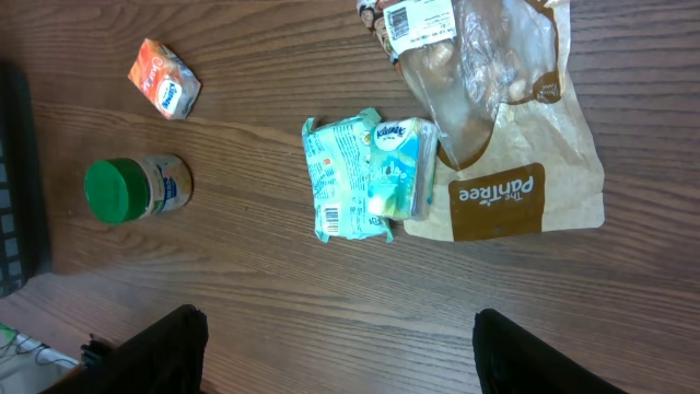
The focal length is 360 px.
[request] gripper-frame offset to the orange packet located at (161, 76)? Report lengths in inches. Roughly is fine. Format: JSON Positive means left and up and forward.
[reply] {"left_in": 8, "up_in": 1, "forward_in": 12}
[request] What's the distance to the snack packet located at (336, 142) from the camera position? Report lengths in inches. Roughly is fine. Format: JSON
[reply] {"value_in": 12}
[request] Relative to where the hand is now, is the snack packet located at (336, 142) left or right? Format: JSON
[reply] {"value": "left"}
